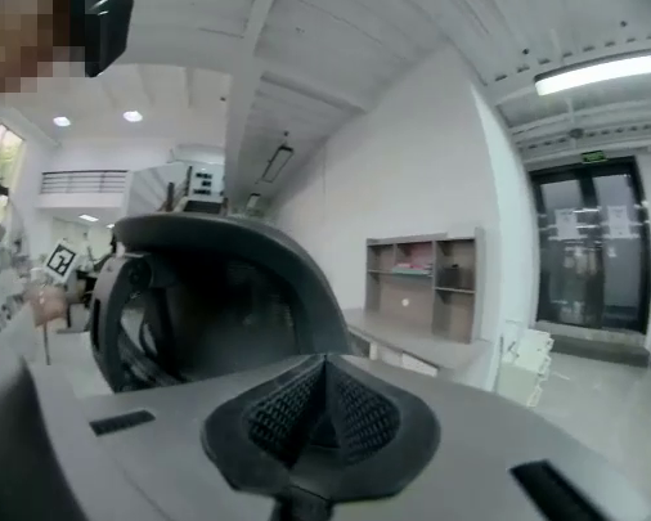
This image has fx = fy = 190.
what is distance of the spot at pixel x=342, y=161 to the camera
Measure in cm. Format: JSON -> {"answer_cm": 203}
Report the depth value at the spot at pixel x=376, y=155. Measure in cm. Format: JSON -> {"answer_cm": 158}
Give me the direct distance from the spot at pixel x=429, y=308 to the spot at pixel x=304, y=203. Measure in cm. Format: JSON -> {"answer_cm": 232}
